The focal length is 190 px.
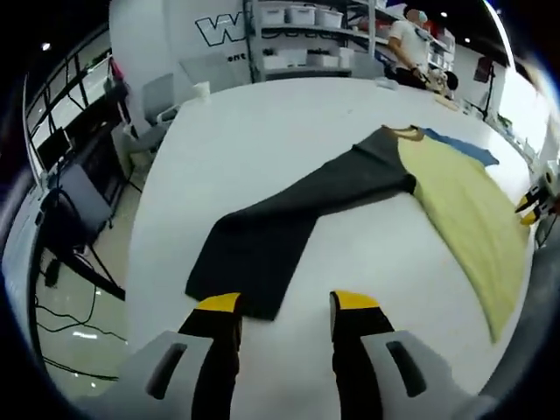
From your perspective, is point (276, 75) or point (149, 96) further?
point (276, 75)

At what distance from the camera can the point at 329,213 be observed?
0.199 metres

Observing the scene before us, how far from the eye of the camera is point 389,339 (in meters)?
0.052

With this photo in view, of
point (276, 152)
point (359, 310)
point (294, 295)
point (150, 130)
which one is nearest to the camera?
point (359, 310)

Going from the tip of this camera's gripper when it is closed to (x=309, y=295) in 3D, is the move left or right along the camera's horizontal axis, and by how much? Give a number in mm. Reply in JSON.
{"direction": "right", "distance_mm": 24}

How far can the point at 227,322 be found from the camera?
0.248 feet

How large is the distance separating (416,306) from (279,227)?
0.523 ft

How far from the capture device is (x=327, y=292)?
0.144m

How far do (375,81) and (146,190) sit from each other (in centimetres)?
117.2

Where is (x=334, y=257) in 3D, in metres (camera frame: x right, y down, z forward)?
(0.048, 0.044, 0.165)

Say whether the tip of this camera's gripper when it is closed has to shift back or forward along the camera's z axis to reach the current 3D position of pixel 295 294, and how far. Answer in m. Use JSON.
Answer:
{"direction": "forward", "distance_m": 0.021}

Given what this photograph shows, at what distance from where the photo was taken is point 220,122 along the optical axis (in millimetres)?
406

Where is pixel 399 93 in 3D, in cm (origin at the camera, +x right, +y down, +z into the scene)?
(60.8, -61.3, 69.1)

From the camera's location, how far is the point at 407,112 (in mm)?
456

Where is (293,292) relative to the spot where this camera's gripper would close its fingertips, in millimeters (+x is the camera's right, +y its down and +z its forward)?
(11, 19, 22)

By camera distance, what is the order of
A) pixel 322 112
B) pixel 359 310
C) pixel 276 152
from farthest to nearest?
pixel 322 112 > pixel 276 152 > pixel 359 310

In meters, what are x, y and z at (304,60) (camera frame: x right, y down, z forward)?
(0.266, -1.862, 1.762)

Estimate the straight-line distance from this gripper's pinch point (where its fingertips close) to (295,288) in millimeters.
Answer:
32

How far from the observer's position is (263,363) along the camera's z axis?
0.107m

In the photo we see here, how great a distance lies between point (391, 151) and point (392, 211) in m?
0.143

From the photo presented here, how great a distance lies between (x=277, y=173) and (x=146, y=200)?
21.4 centimetres

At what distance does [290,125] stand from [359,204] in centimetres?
23.7

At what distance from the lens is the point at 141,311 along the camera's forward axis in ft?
0.418

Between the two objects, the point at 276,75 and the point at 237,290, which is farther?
the point at 276,75

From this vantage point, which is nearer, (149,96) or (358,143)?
(358,143)

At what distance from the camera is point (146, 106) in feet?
4.173

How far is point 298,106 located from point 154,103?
5.675 feet
